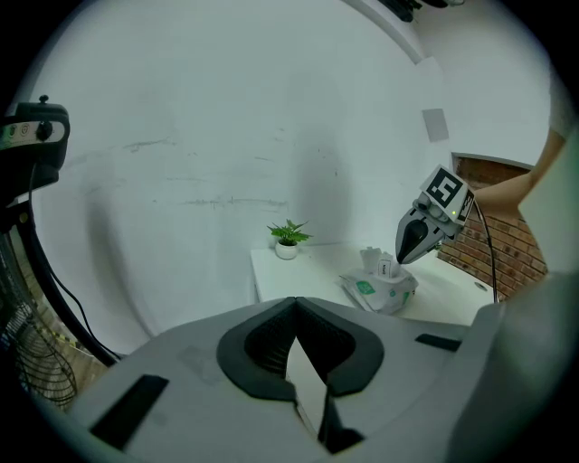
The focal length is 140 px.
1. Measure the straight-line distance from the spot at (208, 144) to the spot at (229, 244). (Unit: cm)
26.2 cm
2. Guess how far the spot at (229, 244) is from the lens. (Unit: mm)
355 mm
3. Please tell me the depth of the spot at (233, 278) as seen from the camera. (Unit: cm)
38.6 cm
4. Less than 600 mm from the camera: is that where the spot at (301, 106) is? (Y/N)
Y
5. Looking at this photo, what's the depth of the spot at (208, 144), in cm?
26.2 cm
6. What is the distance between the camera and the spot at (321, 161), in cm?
38.3 cm
